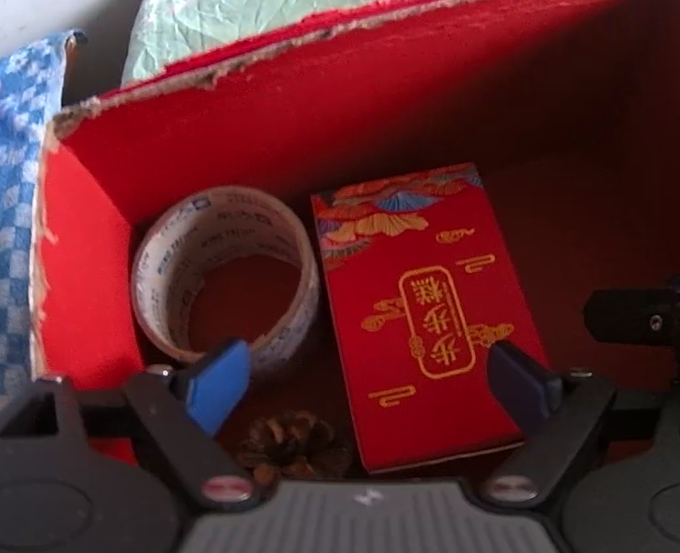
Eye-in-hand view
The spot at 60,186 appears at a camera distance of 15.0 centimeters.
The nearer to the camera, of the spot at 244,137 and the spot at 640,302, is the spot at 640,302.
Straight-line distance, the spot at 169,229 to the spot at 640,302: 19.1 centimeters.
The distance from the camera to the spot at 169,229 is 21.1 centimeters.
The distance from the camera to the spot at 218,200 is 21.3 centimeters.
